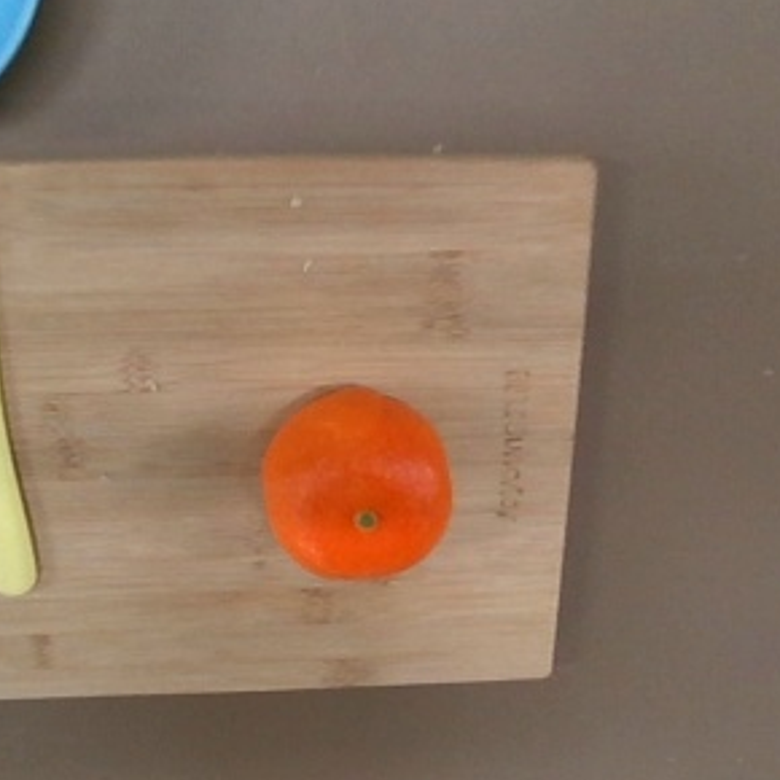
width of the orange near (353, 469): 7 cm
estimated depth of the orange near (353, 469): 38 cm
